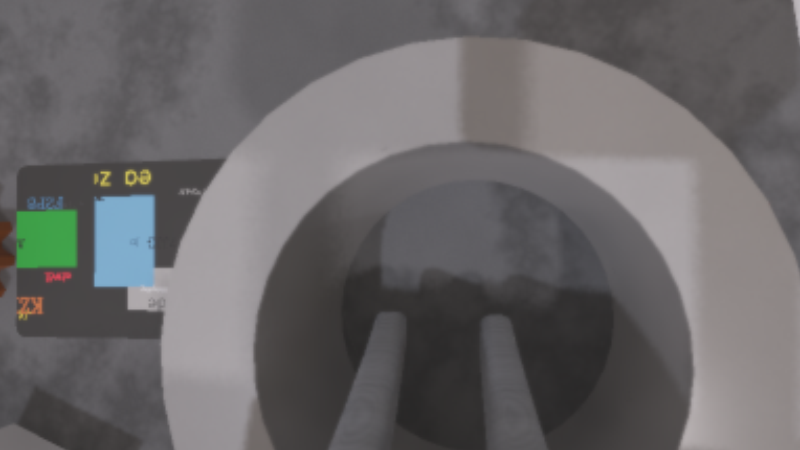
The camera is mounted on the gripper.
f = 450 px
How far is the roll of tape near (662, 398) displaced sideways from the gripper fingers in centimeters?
4.1 cm right
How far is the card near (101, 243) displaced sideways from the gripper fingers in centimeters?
10.6 cm left
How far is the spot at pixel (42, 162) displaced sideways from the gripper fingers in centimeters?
12.8 cm left
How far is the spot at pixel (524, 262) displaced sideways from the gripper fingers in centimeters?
2.2 cm right
